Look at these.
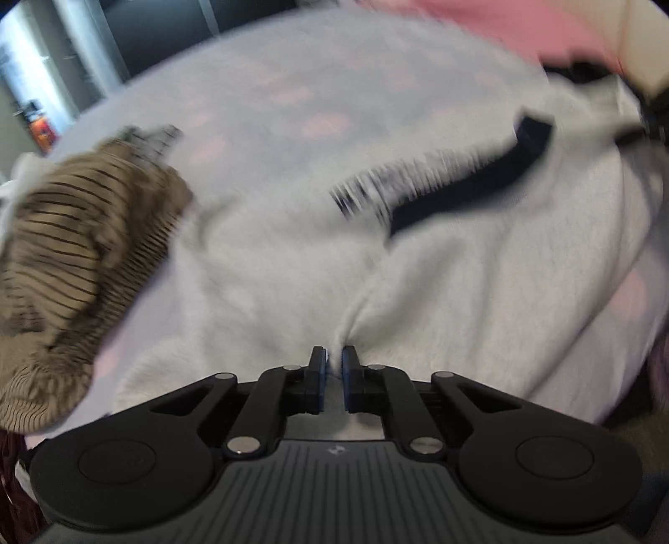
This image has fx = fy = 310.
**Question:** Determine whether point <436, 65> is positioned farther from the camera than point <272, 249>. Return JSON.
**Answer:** {"result": true}

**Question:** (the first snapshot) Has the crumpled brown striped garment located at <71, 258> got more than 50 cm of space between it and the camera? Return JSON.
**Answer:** {"result": false}

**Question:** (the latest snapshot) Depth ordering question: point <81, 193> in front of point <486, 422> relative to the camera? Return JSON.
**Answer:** {"result": false}

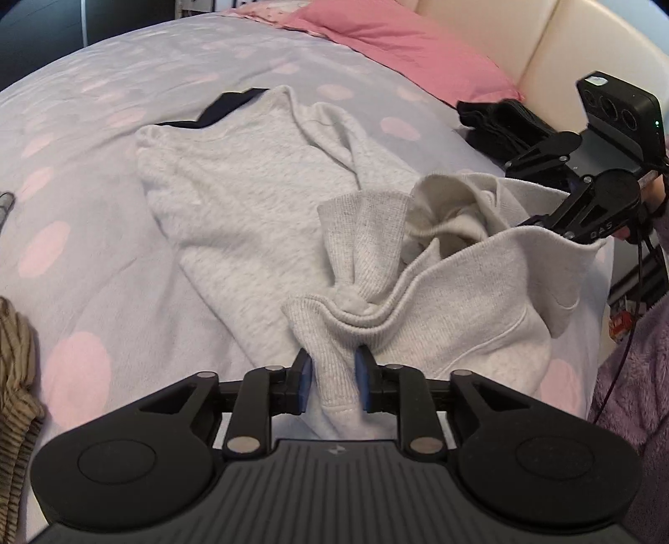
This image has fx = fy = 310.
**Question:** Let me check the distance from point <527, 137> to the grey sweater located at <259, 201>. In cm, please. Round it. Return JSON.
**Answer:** {"result_cm": 44}

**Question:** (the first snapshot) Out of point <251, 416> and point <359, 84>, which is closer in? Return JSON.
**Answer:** {"result": "point <251, 416>"}

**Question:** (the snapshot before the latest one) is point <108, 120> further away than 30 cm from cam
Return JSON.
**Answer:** {"result": true}

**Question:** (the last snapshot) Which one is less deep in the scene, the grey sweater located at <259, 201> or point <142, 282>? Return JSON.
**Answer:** {"result": "point <142, 282>"}

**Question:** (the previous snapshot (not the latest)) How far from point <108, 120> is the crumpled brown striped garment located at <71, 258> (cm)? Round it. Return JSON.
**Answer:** {"result_cm": 87}

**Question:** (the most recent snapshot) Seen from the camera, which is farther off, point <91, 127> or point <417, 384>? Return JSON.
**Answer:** {"result": "point <91, 127>"}

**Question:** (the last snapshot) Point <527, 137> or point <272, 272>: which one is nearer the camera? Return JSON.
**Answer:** {"result": "point <272, 272>"}

